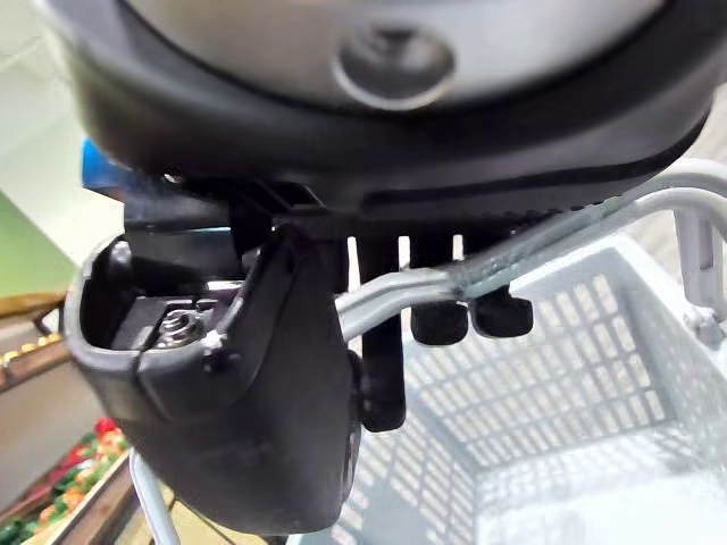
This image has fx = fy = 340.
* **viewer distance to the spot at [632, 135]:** 4.8 cm
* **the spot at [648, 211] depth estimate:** 9.6 cm
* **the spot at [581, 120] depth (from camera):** 4.6 cm
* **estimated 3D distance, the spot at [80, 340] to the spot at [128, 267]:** 1.7 cm
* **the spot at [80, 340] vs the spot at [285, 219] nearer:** The spot at [80, 340]
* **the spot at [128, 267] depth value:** 6.3 cm
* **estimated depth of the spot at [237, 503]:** 6.4 cm
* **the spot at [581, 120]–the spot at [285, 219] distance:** 5.7 cm
